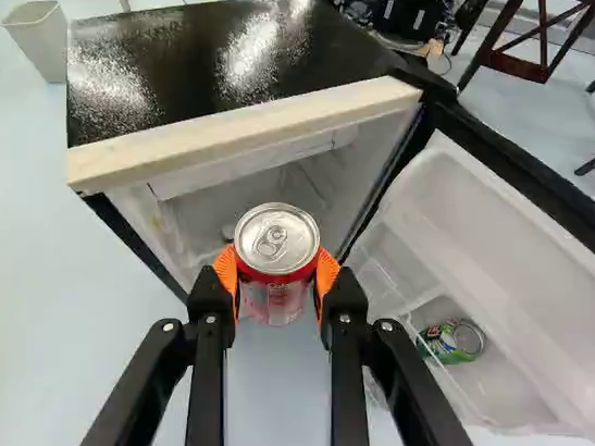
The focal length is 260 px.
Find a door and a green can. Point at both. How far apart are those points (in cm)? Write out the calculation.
Door: at (530, 268), depth ≈ 32.6 cm
Green can: at (454, 342), depth ≈ 42.4 cm
Difference across the image ≈ 14.5 cm
Depth difference = 42.4 − 32.6 = 9.8 cm
Straight-line distance = √(difference across the image² + depth difference²) = √(14.5² + 9.8²) = 17.5 cm
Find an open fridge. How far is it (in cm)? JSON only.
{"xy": [237, 56], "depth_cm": 38.7}
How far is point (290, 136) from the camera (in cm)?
31.4
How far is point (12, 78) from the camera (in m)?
1.708
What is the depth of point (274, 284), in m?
0.161
